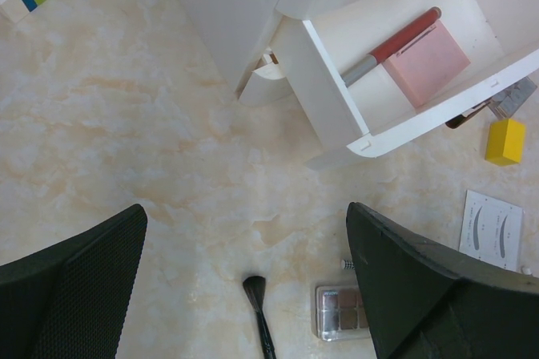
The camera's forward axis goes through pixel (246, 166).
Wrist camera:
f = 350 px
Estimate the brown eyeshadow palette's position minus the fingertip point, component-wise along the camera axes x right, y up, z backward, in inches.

[3.8, -5.1, -8.1]

